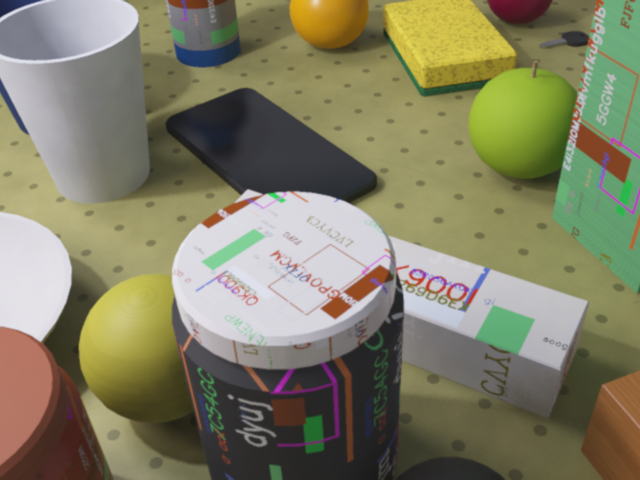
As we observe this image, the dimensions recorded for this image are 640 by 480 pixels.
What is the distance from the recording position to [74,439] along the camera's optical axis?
25.5 centimetres

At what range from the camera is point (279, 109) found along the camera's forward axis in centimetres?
54.2

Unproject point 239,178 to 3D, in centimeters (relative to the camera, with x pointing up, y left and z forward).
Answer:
(3.9, 5.1, 48.0)

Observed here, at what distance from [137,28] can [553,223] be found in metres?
0.269

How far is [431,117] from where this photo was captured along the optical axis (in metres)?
0.540

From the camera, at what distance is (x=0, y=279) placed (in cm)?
42.0

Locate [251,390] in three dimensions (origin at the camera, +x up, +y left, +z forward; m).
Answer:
(-0.047, 0.021, 0.237)

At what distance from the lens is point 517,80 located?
0.449 metres

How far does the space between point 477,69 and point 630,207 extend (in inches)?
8.13

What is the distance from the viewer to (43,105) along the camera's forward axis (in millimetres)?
423

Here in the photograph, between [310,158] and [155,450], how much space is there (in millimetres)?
224

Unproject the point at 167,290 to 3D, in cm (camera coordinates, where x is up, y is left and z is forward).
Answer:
(-2.2, 6.6, 32.4)

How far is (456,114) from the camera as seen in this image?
21.32 inches

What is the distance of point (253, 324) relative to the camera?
23.1 cm

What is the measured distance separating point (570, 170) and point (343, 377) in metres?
0.238

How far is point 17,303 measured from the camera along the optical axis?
16.06 inches

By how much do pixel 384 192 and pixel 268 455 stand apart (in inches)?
9.71
